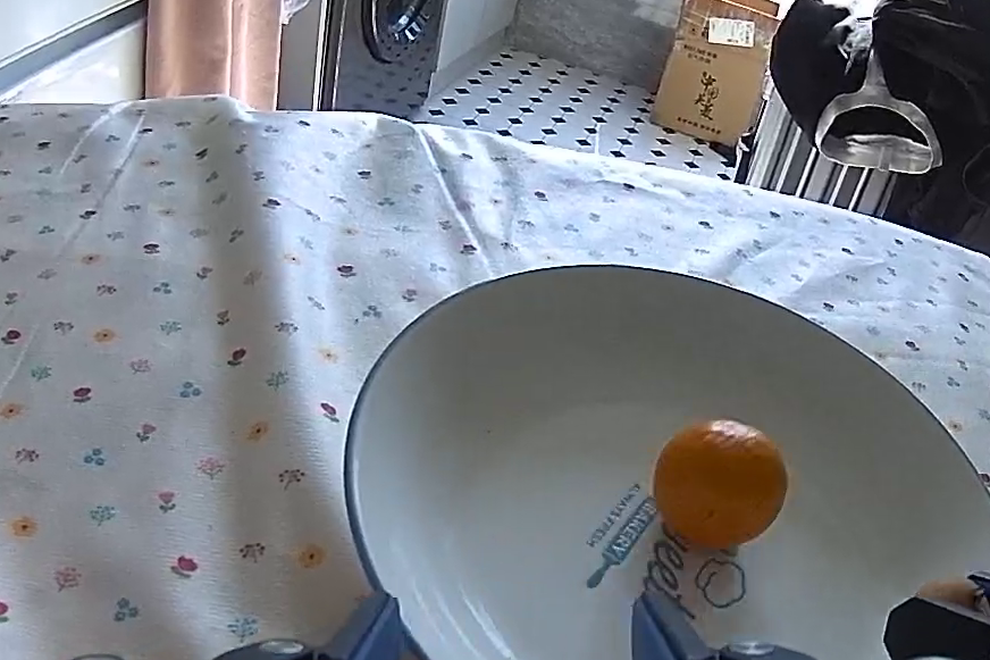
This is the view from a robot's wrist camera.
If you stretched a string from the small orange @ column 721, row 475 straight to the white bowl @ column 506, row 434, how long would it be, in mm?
68mm
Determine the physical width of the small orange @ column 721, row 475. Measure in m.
0.040m
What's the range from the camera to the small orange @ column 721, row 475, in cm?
24.2cm
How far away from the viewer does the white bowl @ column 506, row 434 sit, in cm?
26.6cm
